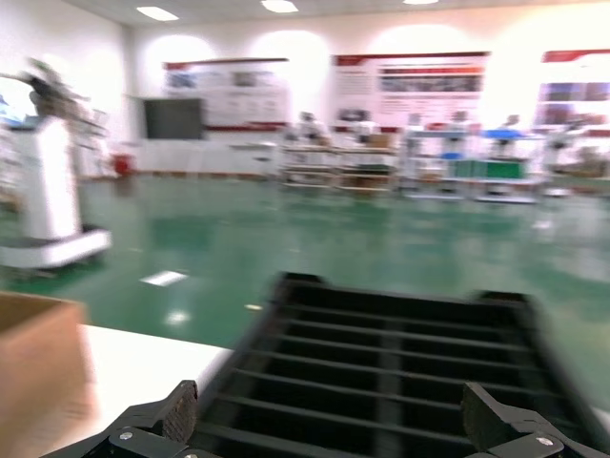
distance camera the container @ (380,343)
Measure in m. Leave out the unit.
0.45

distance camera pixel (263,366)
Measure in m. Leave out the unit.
0.40

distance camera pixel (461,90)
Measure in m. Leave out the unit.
5.64

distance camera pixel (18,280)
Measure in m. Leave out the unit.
2.67

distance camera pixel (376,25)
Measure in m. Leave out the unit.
5.76

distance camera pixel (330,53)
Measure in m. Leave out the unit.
5.98

